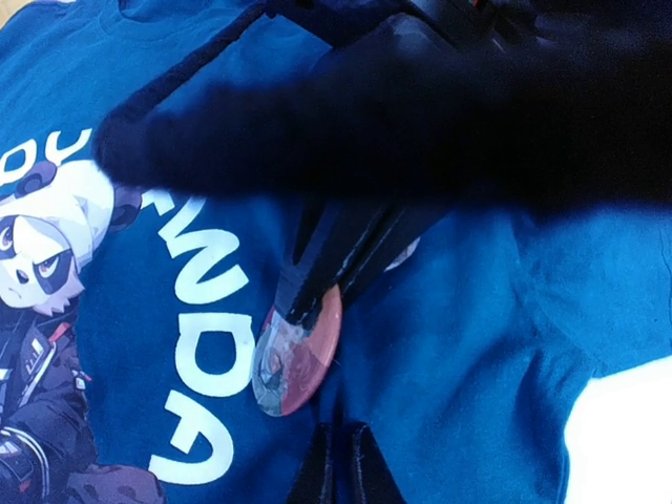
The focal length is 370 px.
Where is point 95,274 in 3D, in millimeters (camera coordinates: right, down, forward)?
(-90, 8, 119)

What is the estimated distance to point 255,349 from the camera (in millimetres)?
110

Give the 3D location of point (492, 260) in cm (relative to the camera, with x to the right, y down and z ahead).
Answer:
(5.6, 0.3, 12.5)

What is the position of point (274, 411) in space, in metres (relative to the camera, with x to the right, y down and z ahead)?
(-0.018, 0.045, 0.098)

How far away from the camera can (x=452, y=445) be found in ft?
0.331

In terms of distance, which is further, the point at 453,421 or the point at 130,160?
the point at 130,160

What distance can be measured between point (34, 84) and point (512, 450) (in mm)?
314

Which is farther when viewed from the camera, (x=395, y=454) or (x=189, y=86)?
(x=189, y=86)

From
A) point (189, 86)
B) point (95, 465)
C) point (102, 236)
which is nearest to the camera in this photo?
point (95, 465)

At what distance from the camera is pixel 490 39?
6.9 cm

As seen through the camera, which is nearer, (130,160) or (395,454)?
(395,454)

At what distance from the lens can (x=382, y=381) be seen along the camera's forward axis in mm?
108

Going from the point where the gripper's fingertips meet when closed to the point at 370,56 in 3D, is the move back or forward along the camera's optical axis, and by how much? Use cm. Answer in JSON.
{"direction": "back", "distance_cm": 2.8}

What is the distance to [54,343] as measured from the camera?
10.6cm

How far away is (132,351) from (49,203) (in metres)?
0.084

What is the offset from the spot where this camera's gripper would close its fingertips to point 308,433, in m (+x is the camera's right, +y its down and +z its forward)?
(-0.010, 0.003, 0.008)

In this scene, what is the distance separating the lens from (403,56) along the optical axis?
0.066 meters

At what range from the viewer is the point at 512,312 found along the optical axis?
4.68 inches

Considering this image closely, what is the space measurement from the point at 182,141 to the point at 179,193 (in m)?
0.028

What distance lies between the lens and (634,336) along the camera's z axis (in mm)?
117

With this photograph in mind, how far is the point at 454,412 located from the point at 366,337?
0.037m

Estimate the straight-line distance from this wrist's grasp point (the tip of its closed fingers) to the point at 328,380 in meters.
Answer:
0.019

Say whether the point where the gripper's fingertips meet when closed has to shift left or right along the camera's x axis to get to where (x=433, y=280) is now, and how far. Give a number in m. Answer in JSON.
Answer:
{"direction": "right", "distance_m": 0.031}

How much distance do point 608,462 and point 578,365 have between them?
45 millimetres

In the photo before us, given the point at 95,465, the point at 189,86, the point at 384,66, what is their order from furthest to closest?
the point at 189,86 > the point at 95,465 > the point at 384,66

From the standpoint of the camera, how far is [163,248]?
0.125 meters
